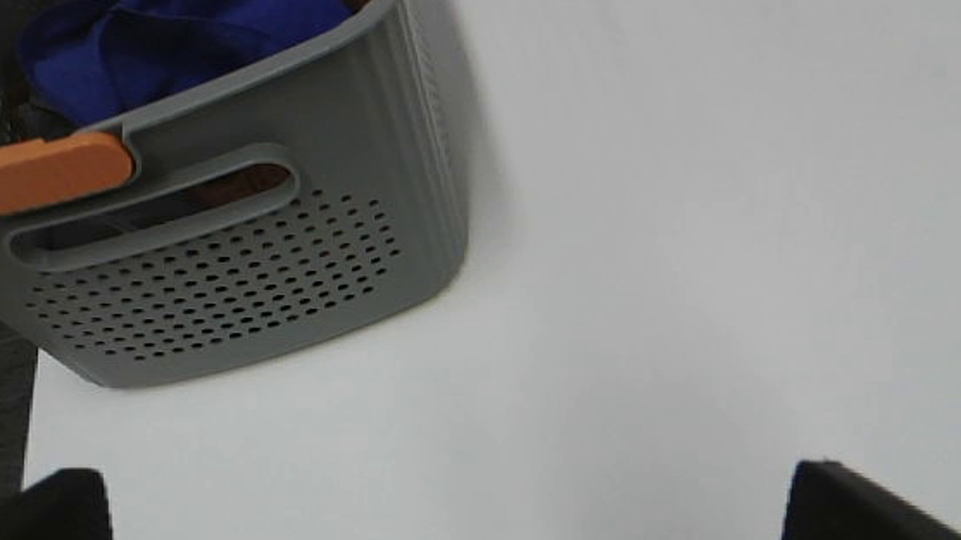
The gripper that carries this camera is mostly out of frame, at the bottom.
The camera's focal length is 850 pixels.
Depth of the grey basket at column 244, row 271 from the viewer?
roughly 39.3 cm

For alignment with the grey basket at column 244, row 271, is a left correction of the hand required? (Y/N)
Y

